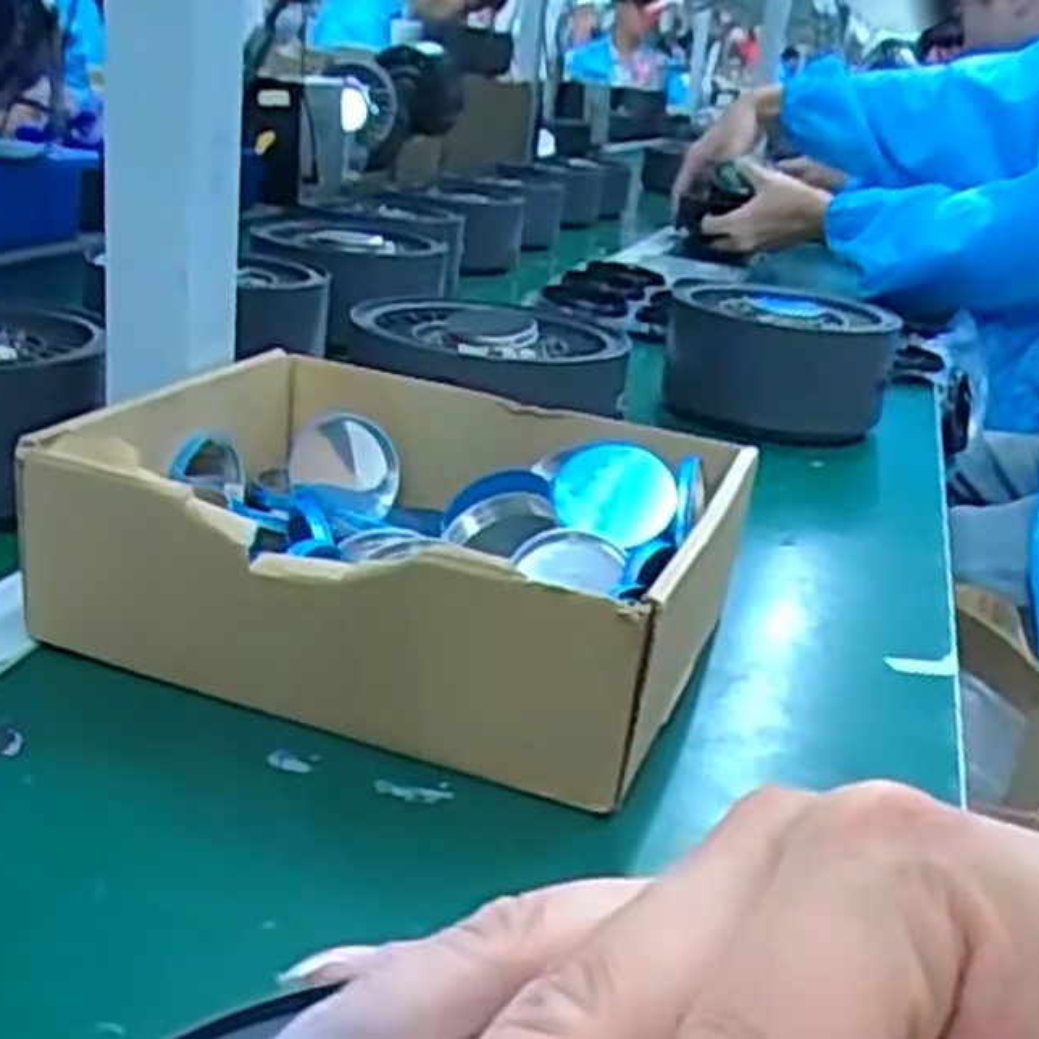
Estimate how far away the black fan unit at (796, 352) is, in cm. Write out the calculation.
Endpoints: (665, 348), (889, 381)
Real size ≈ 14.3 cm
Apparent size = √((889 − 665)² + (381 − 348)²) = 226 px
Focal length ≈ 1260 px
Distance = focal length × real size ÷ apparent size = 1260 × 14.3 ÷ 226 = 79.7 cm
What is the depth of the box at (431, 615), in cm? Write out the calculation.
Endpoints: (15, 475), (716, 630)
Real size ≈ 25.5 cm
Apparent size = √((716 − 15)² + (630 − 475)²) = 718 px
Distance = focal length × real size ÷ apparent size = 1260 × 25.5 ÷ 718 = 44.7 cm
